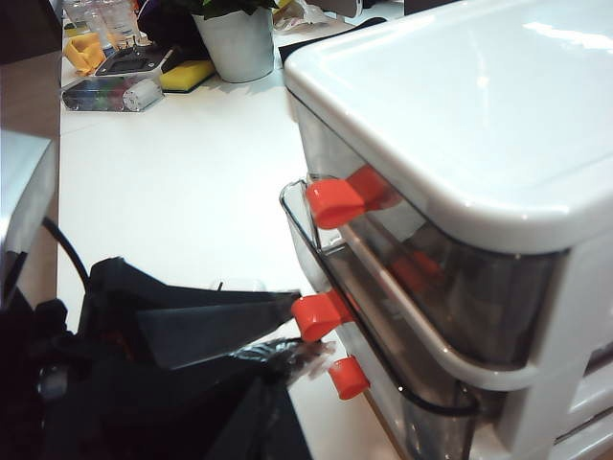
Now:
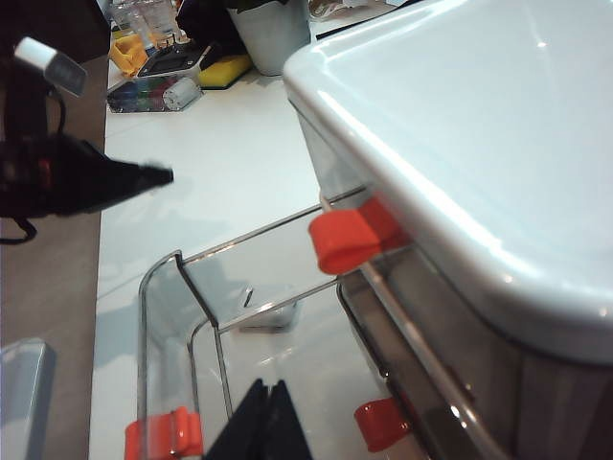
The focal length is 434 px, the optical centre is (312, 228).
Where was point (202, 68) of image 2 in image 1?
[164, 71]
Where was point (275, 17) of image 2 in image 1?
[240, 26]
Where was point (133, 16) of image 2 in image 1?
[90, 15]
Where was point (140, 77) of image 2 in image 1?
[98, 76]
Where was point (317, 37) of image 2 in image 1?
[279, 49]
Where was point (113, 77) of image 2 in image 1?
[67, 75]
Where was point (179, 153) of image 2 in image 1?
[138, 153]
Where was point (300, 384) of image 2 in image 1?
hidden
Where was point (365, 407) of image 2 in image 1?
[336, 363]
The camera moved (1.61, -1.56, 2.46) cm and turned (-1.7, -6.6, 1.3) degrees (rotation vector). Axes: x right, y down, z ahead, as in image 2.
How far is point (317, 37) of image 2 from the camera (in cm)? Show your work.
Same point in image 1: (279, 49)
Lens distortion: small
Without the rotation = (279, 49) rotated by (1.7, 6.6, -1.3) degrees = (325, 34)
Shift in x = 325 - 317 = 8 px, too small to triangulate
Depth ≈ 85.0 cm
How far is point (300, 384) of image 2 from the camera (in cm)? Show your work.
Same point in image 1: hidden, so can't triangulate
Depth ≈ 33.1 cm
